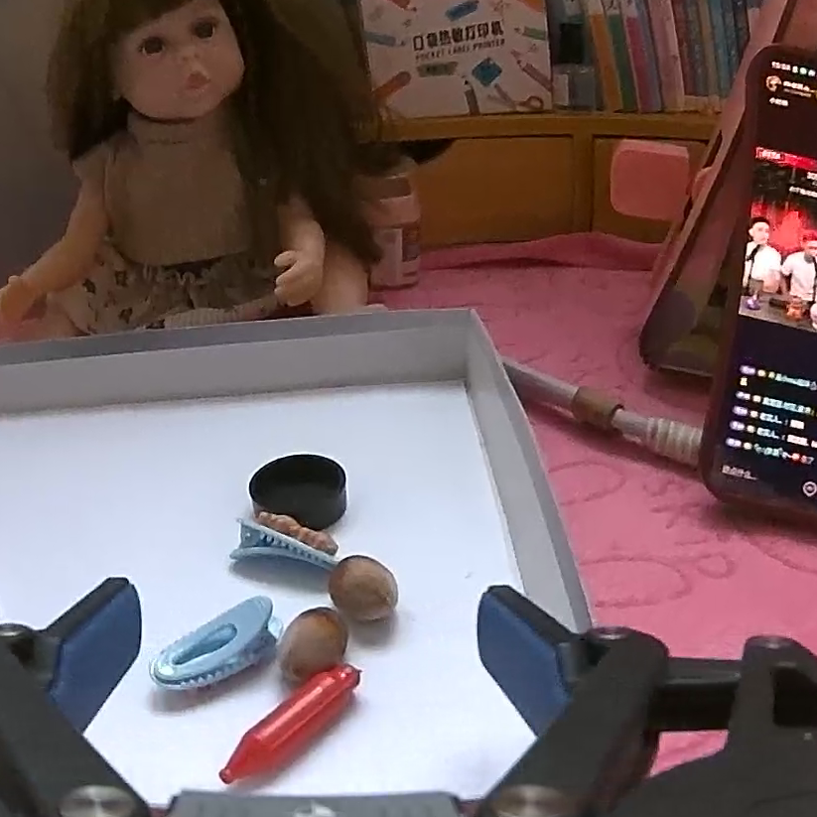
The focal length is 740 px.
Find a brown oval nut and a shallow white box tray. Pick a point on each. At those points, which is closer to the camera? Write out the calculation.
Brown oval nut: at (316, 640), depth ≈ 18.9 cm
Shallow white box tray: at (106, 457), depth ≈ 29.7 cm
Comparison: 18.9 < 29.7
Closer: brown oval nut
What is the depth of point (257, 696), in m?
0.19
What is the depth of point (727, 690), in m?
0.08
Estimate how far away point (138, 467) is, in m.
0.29
